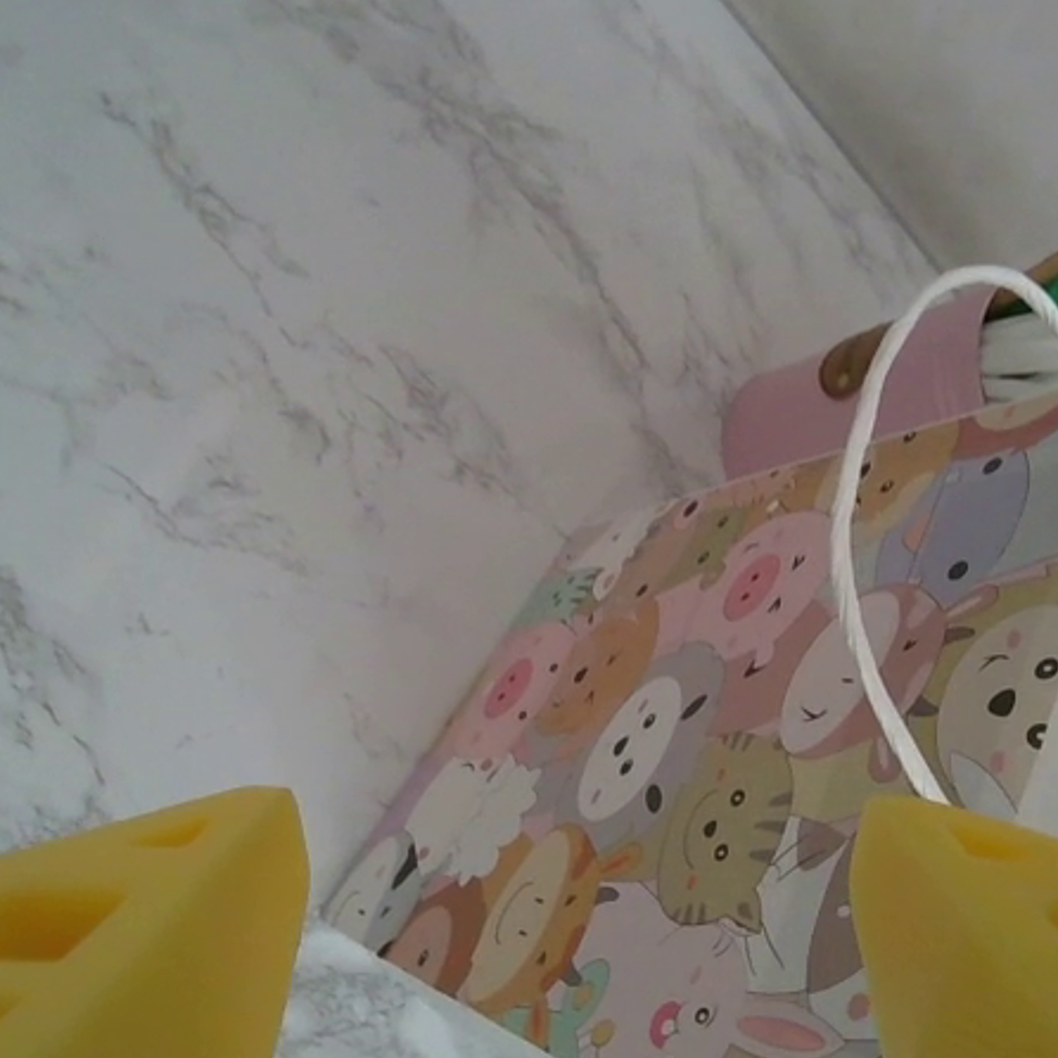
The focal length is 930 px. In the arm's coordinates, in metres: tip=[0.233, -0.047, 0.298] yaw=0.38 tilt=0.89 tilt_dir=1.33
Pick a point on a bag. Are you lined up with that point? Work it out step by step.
Bag: at (722, 795)
Where the gripper would land if lowered straight down: (118, 745)
Gap right in the image ~ 0.116 m
Gap up in the image ~ -0.007 m
Image right, in the arm's axes = (cos(yaw), sin(yaw)) = (cos(0.38), sin(0.38)) = (0.929, 0.371)
Image up, in the arm's axes = (-sin(yaw), cos(yaw)) = (-0.371, 0.929)
Move = gap right * image right + gap up * image up = 0.116 * (0.929, 0.371) + (-0.007) * (-0.371, 0.929) = (0.110, 0.037) m
Target = tip + move = (0.233, -0.047) + (0.110, 0.037) = (0.343, -0.010) m
Distance to move = sqrt(0.110**2 + 0.037**2) = 0.116 m
Lined up (within 0.02 m)? 0.116 >= 0.02, so no
